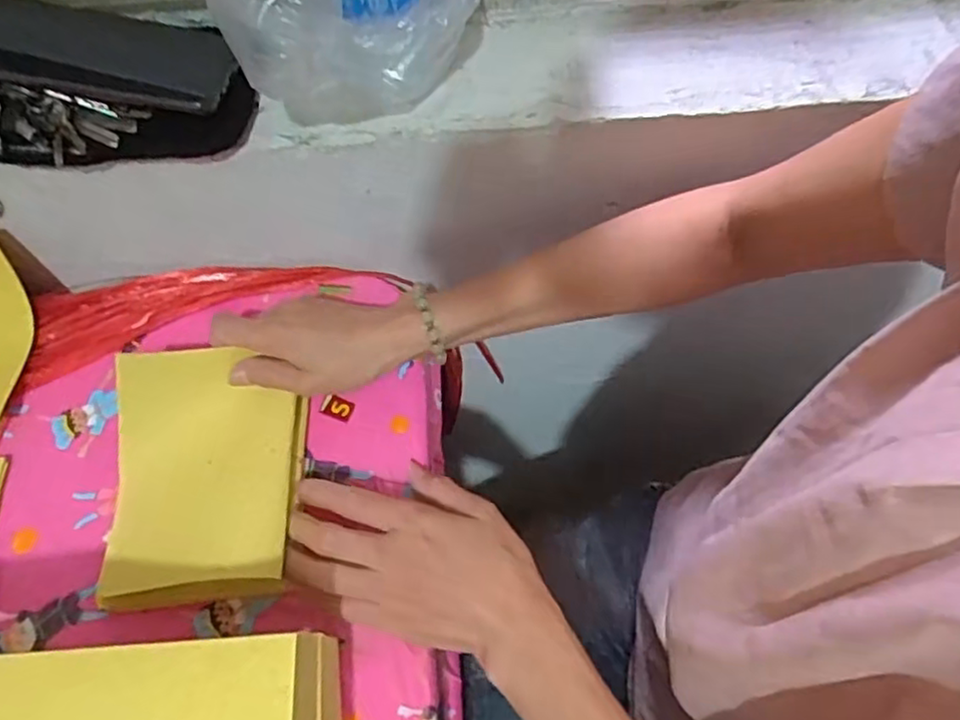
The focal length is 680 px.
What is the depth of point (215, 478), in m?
0.399
